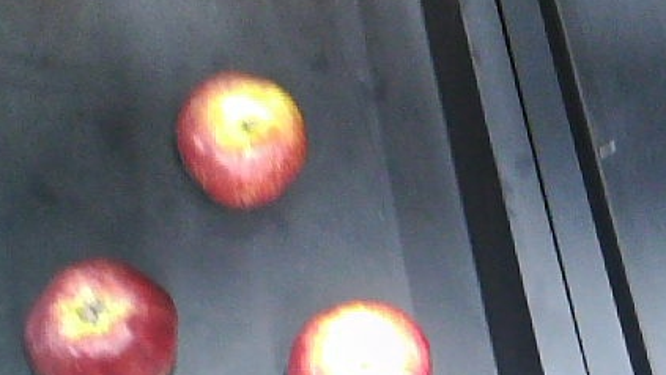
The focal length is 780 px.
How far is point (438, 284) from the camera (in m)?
0.493
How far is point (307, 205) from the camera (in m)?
0.496
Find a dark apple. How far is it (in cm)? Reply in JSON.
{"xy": [359, 363], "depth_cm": 39.7}
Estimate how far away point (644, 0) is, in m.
0.579
